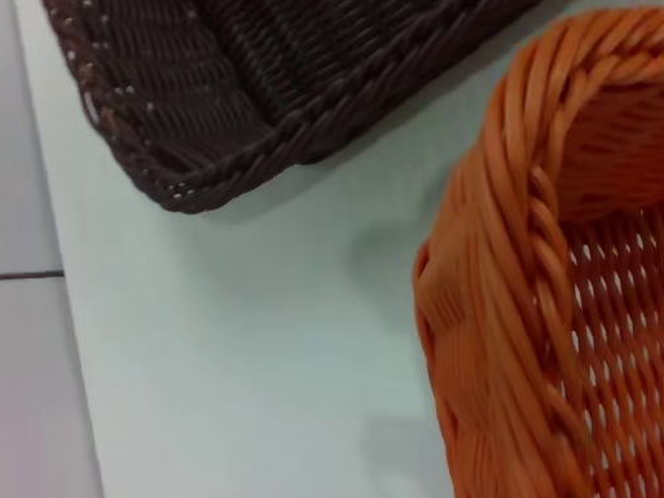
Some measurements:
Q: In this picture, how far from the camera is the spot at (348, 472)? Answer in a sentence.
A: The spot at (348, 472) sits about 15.6 inches away.
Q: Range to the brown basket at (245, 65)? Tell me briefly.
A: Estimated at 16.2 inches.
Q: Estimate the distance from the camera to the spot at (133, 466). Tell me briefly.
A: 18.4 inches from the camera.
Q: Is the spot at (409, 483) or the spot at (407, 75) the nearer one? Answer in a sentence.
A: The spot at (407, 75) is the nearer one.
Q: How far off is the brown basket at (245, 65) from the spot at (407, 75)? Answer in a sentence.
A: They're about 5.5 inches apart.
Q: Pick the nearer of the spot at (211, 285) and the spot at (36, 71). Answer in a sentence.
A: The spot at (211, 285) is nearer the lens.
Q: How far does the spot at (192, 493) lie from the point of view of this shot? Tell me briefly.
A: Roughly 17.5 inches.
